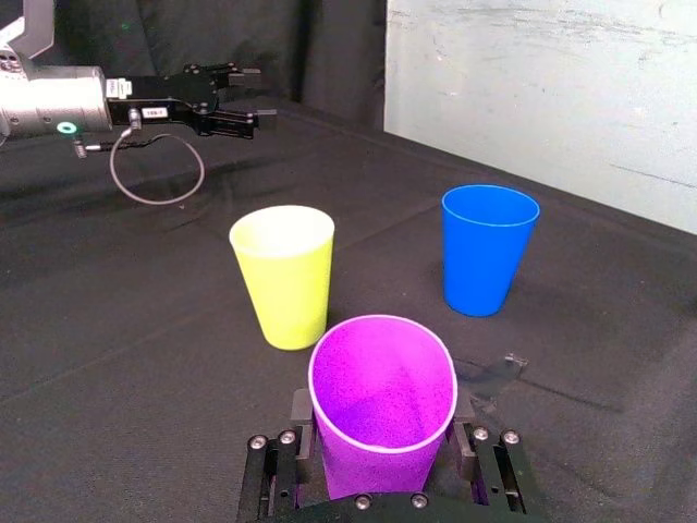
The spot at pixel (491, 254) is 6.0 cm above the tabletop.
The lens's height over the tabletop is 21.2 cm.
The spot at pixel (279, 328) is 2.2 cm above the tabletop.
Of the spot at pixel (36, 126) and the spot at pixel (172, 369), the spot at pixel (36, 126) is higher.
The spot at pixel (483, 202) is 6.8 cm above the tabletop.
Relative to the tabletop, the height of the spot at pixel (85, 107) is 12.1 cm.
